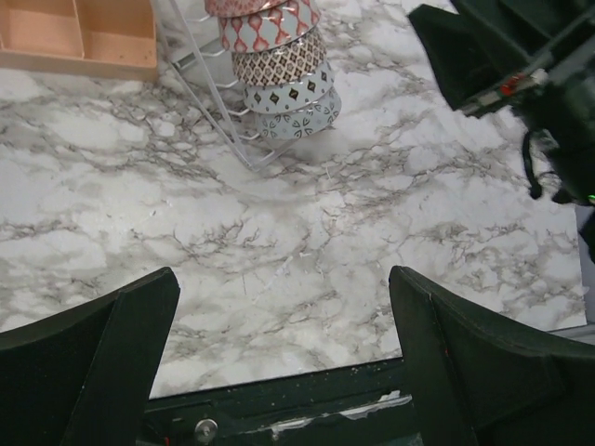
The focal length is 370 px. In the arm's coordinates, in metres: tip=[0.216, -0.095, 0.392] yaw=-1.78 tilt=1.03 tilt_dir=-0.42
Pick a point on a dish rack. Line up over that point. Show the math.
Dish rack: pixel (255, 150)
Where the gripper would land: (202, 272)
Offset right in the image ≈ 0.069 m
Offset up in the image ≈ 0.178 m
Image right, in the arm's axes = (cos(yaw), sin(yaw)) = (cos(-1.78), sin(-1.78)) = (-0.208, -0.978)
Image up, in the arm's axes = (-sin(yaw), cos(yaw)) = (0.978, -0.208)
Move = offset right × image right + offset up × image up = 0.069 × (-0.208, -0.978) + 0.178 × (0.978, -0.208) = (0.160, -0.105) m
New position = tip + move = (0.216, -0.095) + (0.160, -0.105) = (0.376, -0.200) m
Length of the move = √(0.160² + (-0.105)²) = 0.191 m
Already lined up (within 0.02 m)? 0.191 ≥ 0.02, so no
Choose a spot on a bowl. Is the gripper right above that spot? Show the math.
Bowl: pixel (265, 30)
Where the gripper would land: (202, 272)
Offset right in the image ≈ 0.036 m
Offset up in the image ≈ 0.237 m
Image right, in the arm's axes = (cos(yaw), sin(yaw)) = (cos(-1.78), sin(-1.78)) = (-0.208, -0.978)
Image up, in the arm's axes = (-sin(yaw), cos(yaw)) = (0.978, -0.208)
Move = offset right × image right + offset up × image up = 0.036 × (-0.208, -0.978) + 0.237 × (0.978, -0.208) = (0.224, -0.085) m
New position = tip + move = (0.216, -0.095) + (0.224, -0.085) = (0.440, -0.180) m
Length of the move = √(0.224² + (-0.085)²) = 0.240 m
Lined up (within 0.02 m)? 0.240 ≥ 0.02, so no
